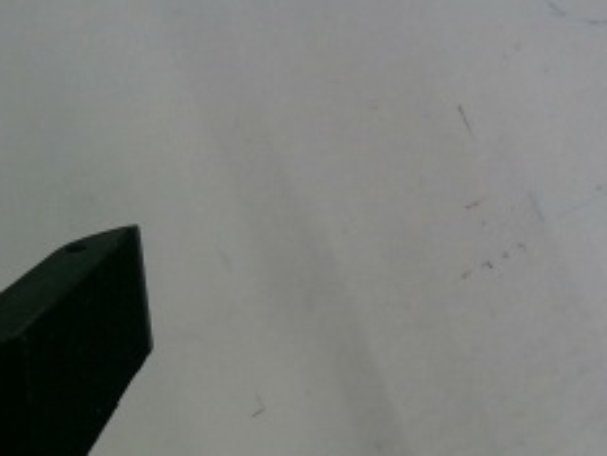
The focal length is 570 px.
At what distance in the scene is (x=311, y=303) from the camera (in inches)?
9.63

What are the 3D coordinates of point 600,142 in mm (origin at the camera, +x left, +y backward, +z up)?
(-141, -256, 41)

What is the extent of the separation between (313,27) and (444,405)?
0.583 feet

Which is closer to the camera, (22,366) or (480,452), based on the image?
(22,366)

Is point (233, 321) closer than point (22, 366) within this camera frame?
No

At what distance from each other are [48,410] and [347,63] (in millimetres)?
214

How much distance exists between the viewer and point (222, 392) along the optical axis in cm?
24.0

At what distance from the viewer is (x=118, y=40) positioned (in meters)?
0.253

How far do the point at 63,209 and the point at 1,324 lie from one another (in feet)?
0.620

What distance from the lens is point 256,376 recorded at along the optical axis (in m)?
0.241

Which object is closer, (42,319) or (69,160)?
(42,319)

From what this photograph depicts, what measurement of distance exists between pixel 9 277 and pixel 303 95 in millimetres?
145

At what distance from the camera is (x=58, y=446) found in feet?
0.242

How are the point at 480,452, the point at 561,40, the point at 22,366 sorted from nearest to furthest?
the point at 22,366 < the point at 480,452 < the point at 561,40

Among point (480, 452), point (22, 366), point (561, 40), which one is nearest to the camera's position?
point (22, 366)

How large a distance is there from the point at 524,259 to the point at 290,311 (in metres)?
0.108

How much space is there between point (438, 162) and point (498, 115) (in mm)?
37

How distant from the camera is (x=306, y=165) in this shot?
25.0 cm

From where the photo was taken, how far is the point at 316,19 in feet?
0.844

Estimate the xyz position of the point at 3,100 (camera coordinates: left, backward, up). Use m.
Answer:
(0.127, -0.249, 0.054)

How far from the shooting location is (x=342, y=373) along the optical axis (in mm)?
242

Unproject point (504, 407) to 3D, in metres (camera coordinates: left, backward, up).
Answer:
(-0.088, -0.243, -0.079)

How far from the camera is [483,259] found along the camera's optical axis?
0.249m
